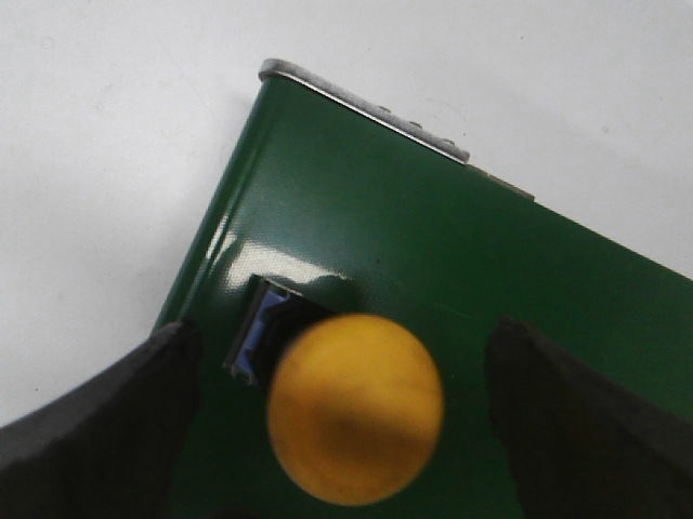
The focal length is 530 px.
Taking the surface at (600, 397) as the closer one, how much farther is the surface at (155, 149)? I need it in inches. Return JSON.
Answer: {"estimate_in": 6.1}
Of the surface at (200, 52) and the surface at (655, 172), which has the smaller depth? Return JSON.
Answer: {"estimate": "surface at (200, 52)"}
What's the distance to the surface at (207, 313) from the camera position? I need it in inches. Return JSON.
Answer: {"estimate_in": 6.8}
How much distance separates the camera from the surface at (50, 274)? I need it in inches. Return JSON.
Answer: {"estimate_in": 8.9}
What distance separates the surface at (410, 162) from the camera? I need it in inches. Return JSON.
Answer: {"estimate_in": 7.6}
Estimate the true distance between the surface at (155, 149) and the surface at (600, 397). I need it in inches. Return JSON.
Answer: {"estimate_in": 8.2}
